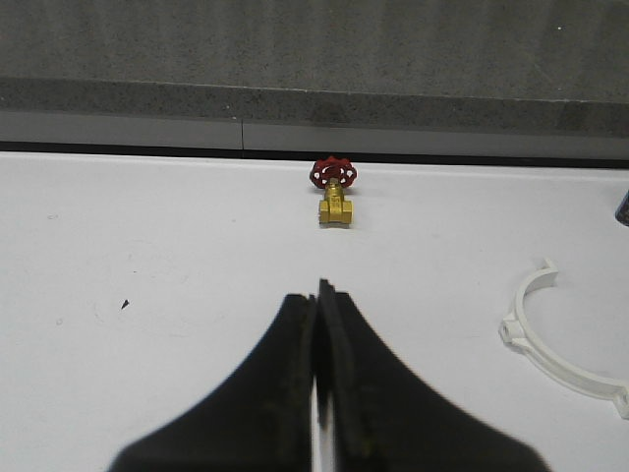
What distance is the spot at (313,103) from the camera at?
about 54.4 cm
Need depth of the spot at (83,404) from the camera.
about 34.7 cm
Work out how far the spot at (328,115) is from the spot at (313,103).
about 2.3 cm
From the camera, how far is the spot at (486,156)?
about 60.8 cm
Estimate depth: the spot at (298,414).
about 6.9 cm
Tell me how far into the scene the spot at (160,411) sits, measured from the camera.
about 34.6 cm
